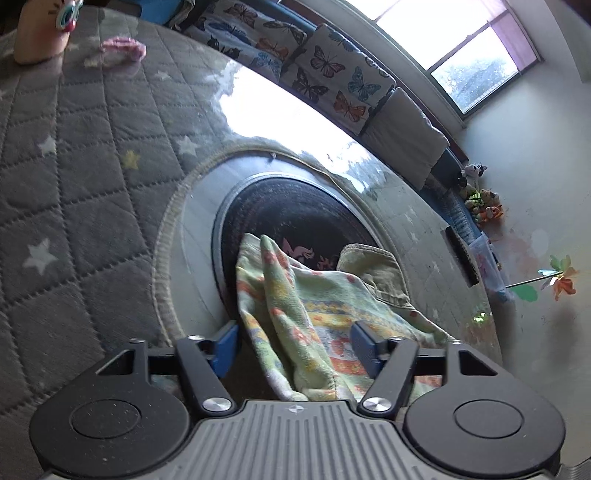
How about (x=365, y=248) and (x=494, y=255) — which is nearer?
(x=365, y=248)

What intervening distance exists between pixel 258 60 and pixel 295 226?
4.503 ft

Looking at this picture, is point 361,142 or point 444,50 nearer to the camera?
point 361,142

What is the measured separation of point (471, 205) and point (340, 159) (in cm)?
192.3

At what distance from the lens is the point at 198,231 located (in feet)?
0.66

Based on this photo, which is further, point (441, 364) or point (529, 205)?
point (529, 205)

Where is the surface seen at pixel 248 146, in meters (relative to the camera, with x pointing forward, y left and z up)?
(0.287, 0.055, 0.127)

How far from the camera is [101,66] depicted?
199 millimetres

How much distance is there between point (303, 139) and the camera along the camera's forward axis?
376mm

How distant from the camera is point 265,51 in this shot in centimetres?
121.4

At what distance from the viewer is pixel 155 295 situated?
0.15 meters

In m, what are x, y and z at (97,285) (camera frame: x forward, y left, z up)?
(0.133, 0.121, -0.016)

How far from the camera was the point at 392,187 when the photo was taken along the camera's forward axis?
0.51m

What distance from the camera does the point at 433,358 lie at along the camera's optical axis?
0.09m

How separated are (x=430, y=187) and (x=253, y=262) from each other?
213.2 centimetres

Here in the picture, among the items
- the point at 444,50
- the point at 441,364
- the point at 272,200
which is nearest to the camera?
the point at 441,364

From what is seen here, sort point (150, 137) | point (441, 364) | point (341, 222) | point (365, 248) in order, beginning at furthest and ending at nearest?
1. point (341, 222)
2. point (365, 248)
3. point (150, 137)
4. point (441, 364)

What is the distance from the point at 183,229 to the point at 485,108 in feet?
10.53

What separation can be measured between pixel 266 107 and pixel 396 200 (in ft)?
0.94

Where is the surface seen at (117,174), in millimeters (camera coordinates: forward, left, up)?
(172, 139, 65)

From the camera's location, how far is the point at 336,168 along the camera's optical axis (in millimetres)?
390

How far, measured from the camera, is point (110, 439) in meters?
0.04

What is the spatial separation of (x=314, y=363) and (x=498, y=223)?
2.20m
